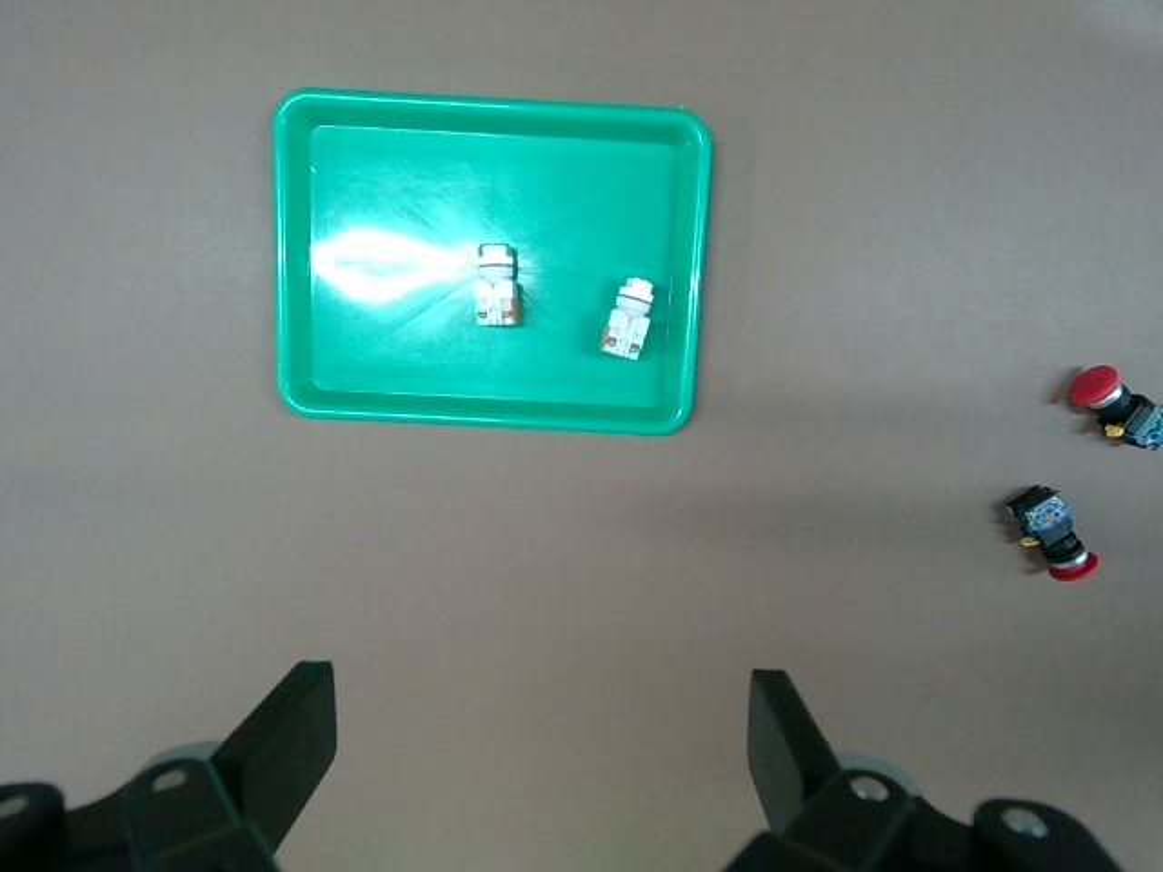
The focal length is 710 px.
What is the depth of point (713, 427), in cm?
60.2
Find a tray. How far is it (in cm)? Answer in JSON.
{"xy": [364, 393], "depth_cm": 59.3}
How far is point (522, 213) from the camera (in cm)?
57.0
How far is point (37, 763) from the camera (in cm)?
65.0
